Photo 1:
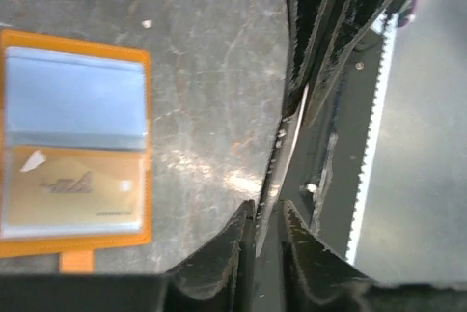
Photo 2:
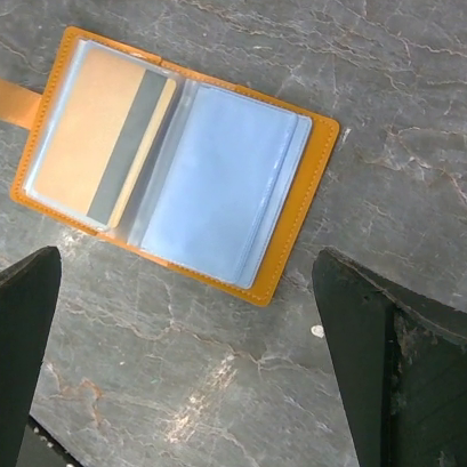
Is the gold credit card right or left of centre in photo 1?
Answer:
left
